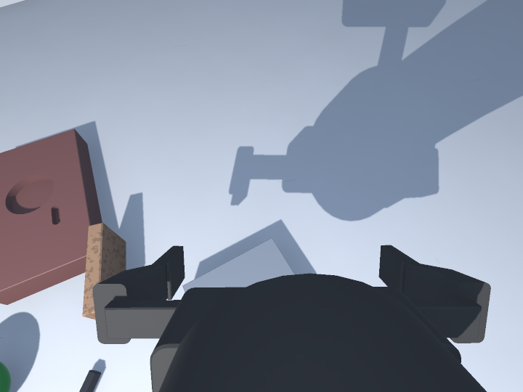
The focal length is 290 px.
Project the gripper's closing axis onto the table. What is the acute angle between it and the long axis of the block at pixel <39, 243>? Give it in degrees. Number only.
65
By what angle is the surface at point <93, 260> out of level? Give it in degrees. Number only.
0
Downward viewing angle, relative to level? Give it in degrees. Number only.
59
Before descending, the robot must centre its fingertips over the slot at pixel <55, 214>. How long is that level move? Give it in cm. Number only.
18.4
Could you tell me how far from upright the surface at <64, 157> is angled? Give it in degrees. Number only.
90
